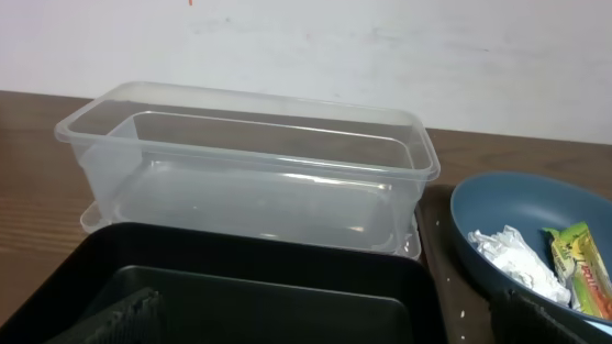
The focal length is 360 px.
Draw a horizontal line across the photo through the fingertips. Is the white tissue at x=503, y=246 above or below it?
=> above
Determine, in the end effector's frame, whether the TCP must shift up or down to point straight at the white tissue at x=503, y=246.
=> down
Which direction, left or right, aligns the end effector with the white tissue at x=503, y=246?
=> right
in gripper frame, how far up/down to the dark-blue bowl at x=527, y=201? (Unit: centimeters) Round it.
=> down 13 cm
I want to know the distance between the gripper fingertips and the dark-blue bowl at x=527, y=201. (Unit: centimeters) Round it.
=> 39 cm
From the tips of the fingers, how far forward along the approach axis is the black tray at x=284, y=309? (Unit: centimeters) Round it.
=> 14 cm
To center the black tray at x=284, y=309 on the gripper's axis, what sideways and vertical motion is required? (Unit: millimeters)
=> left 33 mm, down 145 mm
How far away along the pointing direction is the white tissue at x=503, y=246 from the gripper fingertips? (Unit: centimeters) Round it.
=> 18 cm
